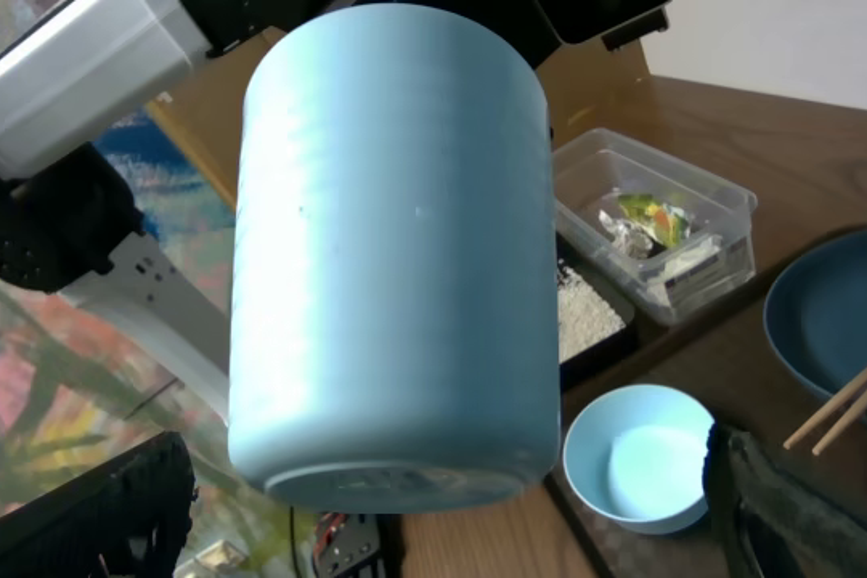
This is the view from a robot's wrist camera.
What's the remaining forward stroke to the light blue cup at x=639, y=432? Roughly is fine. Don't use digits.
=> two hundred eighty-seven millimetres
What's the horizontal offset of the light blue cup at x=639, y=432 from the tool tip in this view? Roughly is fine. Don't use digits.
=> right by one hundred seventy-four millimetres
